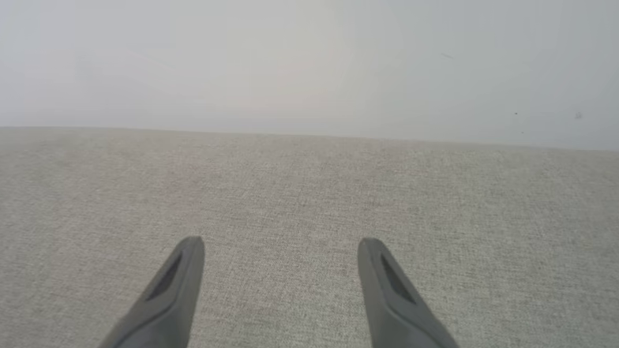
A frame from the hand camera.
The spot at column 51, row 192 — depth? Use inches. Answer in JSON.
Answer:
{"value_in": 10.8}
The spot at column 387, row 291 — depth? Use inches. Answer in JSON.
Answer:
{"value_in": 3.4}
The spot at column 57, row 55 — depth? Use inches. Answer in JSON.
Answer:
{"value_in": 20.3}
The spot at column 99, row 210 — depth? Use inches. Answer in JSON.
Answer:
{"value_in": 9.9}
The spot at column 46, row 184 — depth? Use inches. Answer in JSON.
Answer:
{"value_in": 11.3}
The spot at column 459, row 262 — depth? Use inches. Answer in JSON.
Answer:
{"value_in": 8.0}
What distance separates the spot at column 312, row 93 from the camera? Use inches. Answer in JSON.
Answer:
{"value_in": 19.4}
